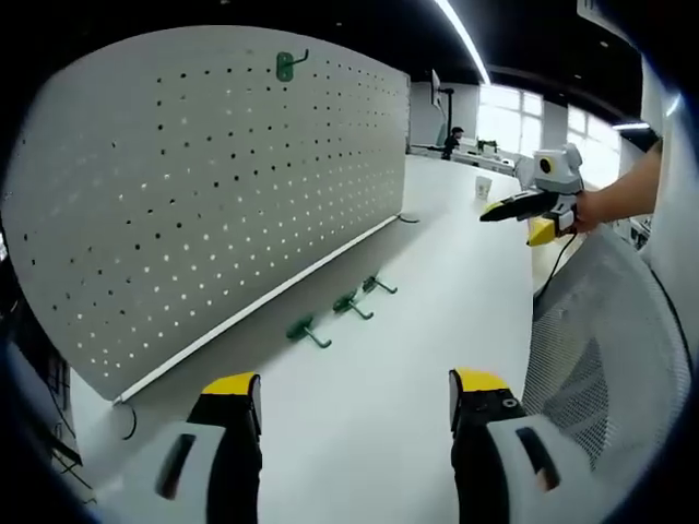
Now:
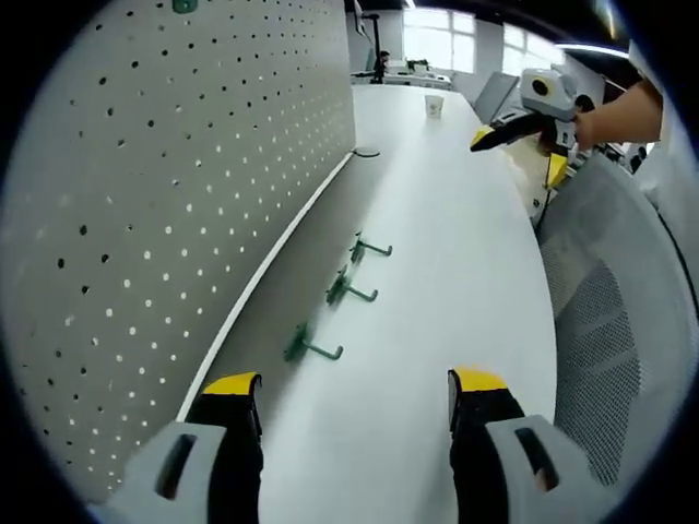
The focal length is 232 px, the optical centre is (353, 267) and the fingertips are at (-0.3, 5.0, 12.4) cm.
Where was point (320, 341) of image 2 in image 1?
[318, 333]
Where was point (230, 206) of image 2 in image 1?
[273, 230]
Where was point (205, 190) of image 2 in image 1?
[257, 213]
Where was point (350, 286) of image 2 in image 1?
[355, 305]
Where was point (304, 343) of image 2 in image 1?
[306, 330]
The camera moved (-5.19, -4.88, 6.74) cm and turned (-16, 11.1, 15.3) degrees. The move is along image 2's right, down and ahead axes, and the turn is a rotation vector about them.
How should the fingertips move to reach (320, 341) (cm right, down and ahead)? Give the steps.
Same point in image 1: (318, 333)
Lens distortion: small
Without the rotation = (318, 333) rotated by (16, -11.1, -15.3) degrees = (283, 281)
Disparity in y = 281 - 341 = -60 px
Pixels from centre = 281 - 267 = 14 px
Depth = (focal length * move down - pixels from centre * move ahead) / disparity = (232 * (-4.88) - 14 * 6.74) / (-60) = (-1132.16 - 94.36) / (-60) = -1226.52 / (-60) = 20.4 cm
Right of the camera ≈ -3.0 cm
Down from the camera ≈ 6.8 cm
Offset = (right, down, depth) - fingertips = (-3.0, 6.8, 20.4) - (-0.3, 5.0, 12.4) = (-2.7, 1.8, 8.0) cm
Is that point where the fingertips would close? no
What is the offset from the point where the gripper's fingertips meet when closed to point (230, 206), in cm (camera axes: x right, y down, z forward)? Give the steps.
Same point in image 1: (273, 230)
Lens distortion: too large to triangulate
Estimated depth ≈ 19.1 cm
Right of the camera ≈ -11.5 cm
Down from the camera ≈ -5.7 cm
Offset = (right, down, depth) - fingertips = (-11.5, -5.7, 19.1) - (-0.3, 5.0, 12.4) = (-11.2, -10.7, 6.7) cm
Is that point where the fingertips would close? no
